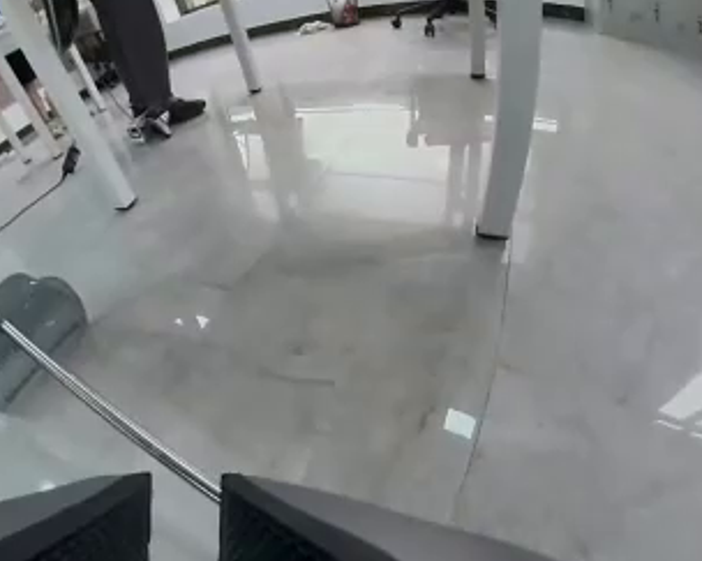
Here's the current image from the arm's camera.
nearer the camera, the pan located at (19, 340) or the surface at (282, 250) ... The pan located at (19, 340).
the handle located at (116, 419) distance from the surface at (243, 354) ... 21.6cm.
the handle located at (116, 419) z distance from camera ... 26.7cm.
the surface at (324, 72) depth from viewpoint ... 148.0cm.
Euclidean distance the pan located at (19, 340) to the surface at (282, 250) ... 45.3cm.
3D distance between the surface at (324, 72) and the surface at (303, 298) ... 132.5cm.
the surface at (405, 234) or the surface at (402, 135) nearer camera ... The surface at (405, 234).
